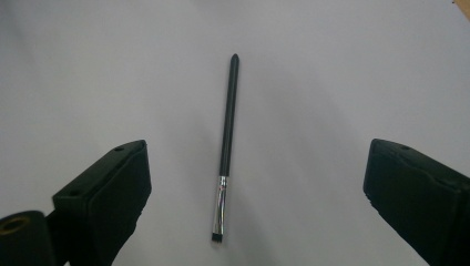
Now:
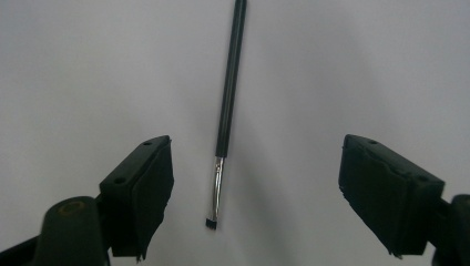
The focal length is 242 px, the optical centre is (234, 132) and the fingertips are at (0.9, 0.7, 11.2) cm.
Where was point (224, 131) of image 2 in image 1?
[226, 153]
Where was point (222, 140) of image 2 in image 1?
[225, 162]
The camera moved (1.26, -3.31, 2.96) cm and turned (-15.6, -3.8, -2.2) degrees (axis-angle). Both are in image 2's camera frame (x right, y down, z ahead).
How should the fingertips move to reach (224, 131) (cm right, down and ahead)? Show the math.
Match in image 1: (226, 153)
Lens distortion: small
Corrected for the turn = (226, 153) rotated by (15.6, 3.8, 2.2) degrees = (243, 87)
Disparity in y = 87 - 131 = -44 px
Pixels from centre = 87 - 132 = -45 px
Depth = (focal length * move down - pixels from centre * move ahead) / disparity = (242 * (-3.31) - (-45) * 2.96) / (-44) = (-801.02 - (-133.2)) / (-44) = -667.82 / (-44) = 15.2 cm
Right of the camera = (x - centre x) * depth / focal length = (224 - 234) * 15.2 / 242 = -0.6 cm
Down from the camera = (y - centre y) * depth / focal length = (131 - 132) * 15.2 / 242 = -0.1 cm
Offset = (right, down, depth) - fingertips = (-0.6, -0.1, 15.2) - (0.9, 0.7, 11.2) = (-1.5, -0.8, 4.0) cm
Would the fingertips close on that exact spot? no
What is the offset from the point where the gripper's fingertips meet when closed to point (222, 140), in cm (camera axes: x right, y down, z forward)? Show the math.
Match in image 1: (225, 162)
Lens distortion: small
Corrected for the turn = (225, 162) rotated by (15.6, 3.8, 2.2) degrees = (241, 96)
Disparity in y = 96 - 140 = -44 px
Pixels from centre = 96 - 132 = -36 px
Depth = (focal length * move down - pixels from centre * move ahead) / disparity = (242 * (-3.31) - (-36) * 2.96) / (-44) = (-801.02 - (-106.56)) / (-44) = -694.46 / (-44) = 15.8 cm
Right of the camera = (x - centre x) * depth / focal length = (222 - 234) * 15.8 / 242 = -0.8 cm
Down from the camera = (y - centre y) * depth / focal length = (140 - 132) * 15.8 / 242 = 0.5 cm
Offset = (right, down, depth) - fingertips = (-0.8, 0.5, 15.8) - (0.9, 0.7, 11.2) = (-1.7, -0.2, 4.6) cm
Would the fingertips close on that exact spot? no
